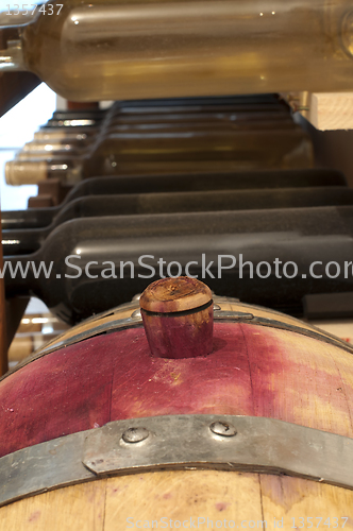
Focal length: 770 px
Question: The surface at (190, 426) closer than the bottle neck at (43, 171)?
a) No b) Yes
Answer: b) Yes

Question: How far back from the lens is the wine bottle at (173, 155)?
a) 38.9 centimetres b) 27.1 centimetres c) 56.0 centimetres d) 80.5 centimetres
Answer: d) 80.5 centimetres

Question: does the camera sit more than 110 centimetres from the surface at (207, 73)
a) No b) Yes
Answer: a) No

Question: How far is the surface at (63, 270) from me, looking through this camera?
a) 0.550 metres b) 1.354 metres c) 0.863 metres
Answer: a) 0.550 metres

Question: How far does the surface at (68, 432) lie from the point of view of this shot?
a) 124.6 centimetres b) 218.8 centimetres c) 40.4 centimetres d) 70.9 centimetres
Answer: c) 40.4 centimetres

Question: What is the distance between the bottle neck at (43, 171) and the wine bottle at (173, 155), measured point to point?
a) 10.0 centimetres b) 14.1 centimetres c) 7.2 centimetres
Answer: b) 14.1 centimetres

